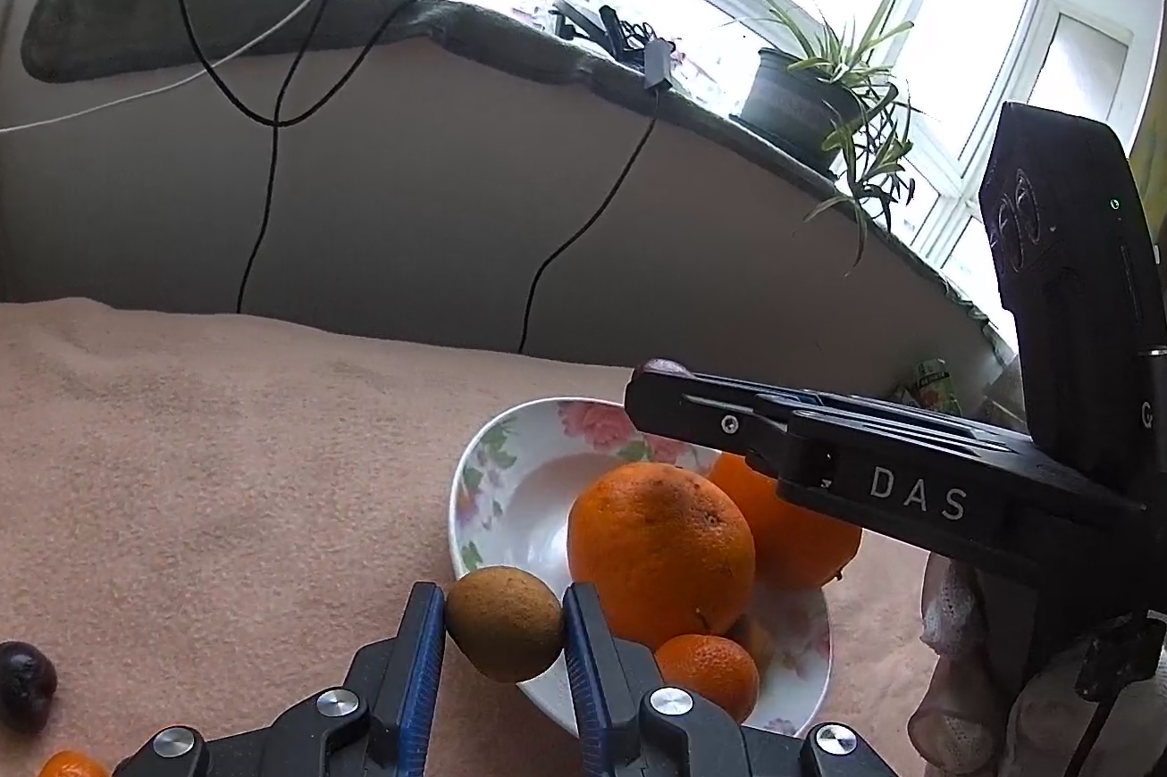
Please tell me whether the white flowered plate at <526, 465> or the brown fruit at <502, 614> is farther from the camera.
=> The white flowered plate.
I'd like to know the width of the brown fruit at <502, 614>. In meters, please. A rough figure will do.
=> About 0.02m.
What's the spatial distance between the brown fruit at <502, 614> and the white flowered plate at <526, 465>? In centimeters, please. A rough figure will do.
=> About 12cm.
